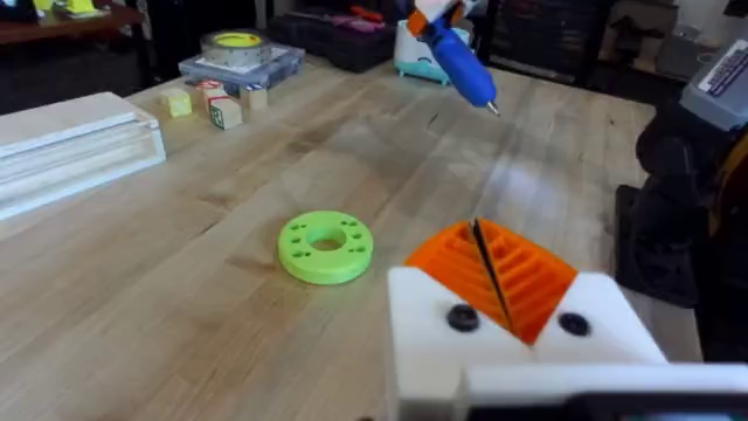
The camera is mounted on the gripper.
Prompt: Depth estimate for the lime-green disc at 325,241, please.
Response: 417 millimeters

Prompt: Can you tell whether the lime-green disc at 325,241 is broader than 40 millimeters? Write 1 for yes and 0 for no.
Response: 1

